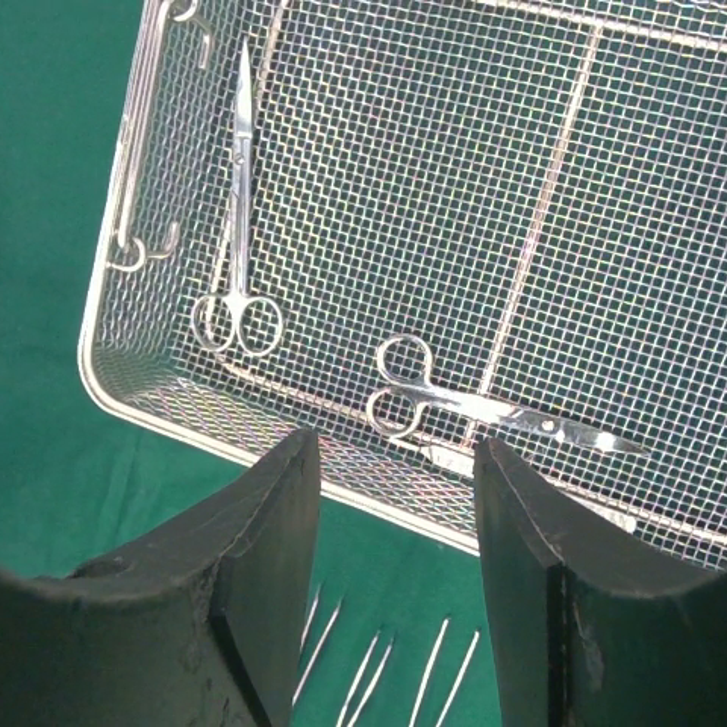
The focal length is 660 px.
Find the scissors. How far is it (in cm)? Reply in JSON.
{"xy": [238, 302], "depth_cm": 34.6}
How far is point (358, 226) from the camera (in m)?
0.33
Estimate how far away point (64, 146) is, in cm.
37.0
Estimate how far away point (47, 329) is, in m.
0.39
